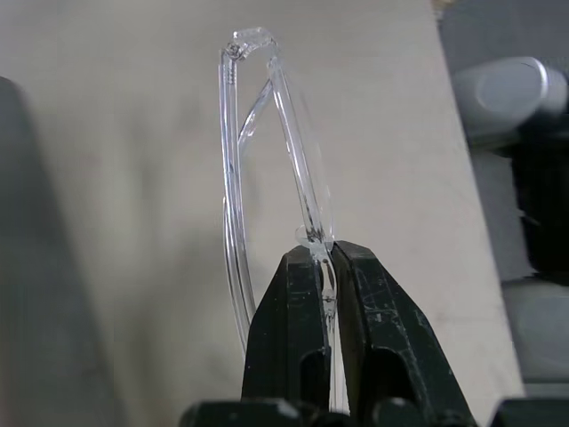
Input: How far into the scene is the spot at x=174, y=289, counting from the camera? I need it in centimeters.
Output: That's 14.1 centimeters.
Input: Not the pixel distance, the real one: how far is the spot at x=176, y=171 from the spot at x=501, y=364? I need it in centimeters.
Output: Approximately 16.6 centimeters.
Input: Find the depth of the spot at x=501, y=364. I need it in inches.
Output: About 6.1 inches from the camera.
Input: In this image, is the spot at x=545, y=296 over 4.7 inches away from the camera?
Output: Yes.
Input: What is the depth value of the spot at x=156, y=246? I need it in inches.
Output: Roughly 5.6 inches.
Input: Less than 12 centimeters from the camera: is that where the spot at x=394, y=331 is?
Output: Yes.
